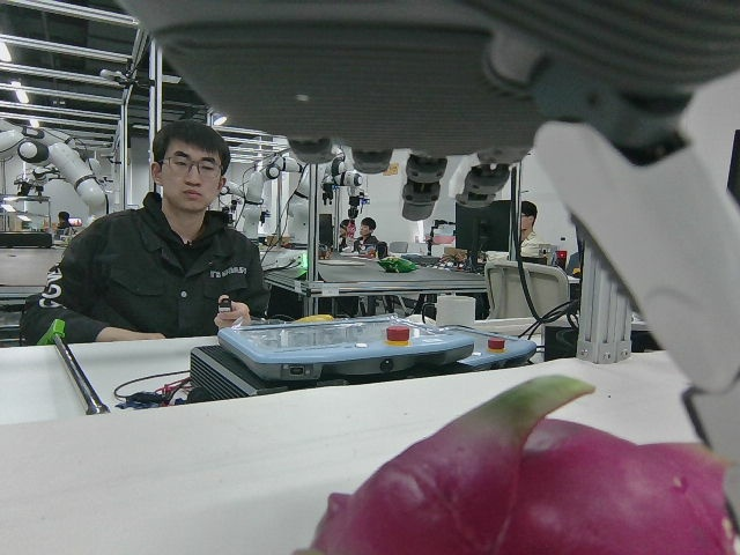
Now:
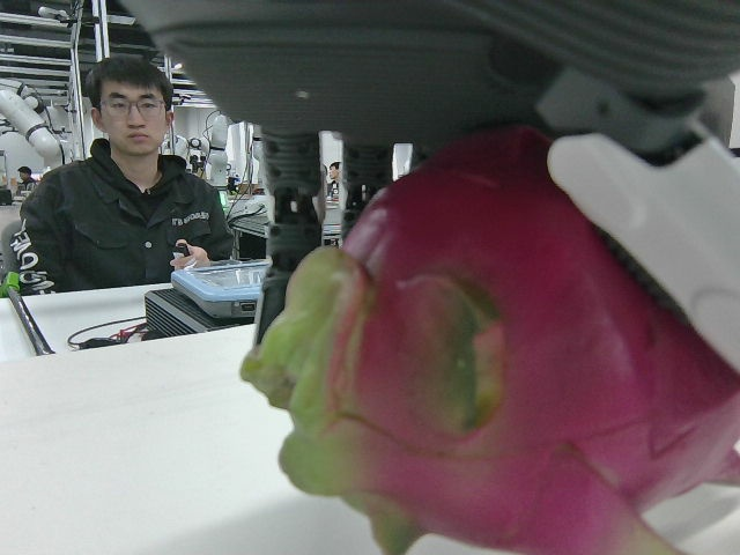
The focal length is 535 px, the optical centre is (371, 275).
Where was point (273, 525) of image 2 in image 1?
out of view
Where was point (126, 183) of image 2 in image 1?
[171, 234]
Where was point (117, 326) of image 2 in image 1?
[161, 380]
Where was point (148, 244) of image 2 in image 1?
[184, 294]
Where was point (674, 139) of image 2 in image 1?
on the gripper
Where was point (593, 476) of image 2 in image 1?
out of view
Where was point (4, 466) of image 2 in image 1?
[87, 531]
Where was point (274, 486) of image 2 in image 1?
out of view
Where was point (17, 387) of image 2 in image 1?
[89, 447]
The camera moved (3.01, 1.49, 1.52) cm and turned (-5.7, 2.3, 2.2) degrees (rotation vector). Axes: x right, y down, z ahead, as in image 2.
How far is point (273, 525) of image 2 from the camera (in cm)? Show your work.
Match in image 1: out of view, so can't triangulate
Depth ≈ 21.8 cm
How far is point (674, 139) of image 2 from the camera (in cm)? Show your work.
Match in image 1: it moves with the camera, so can't triangulate
Depth ≈ 7.3 cm
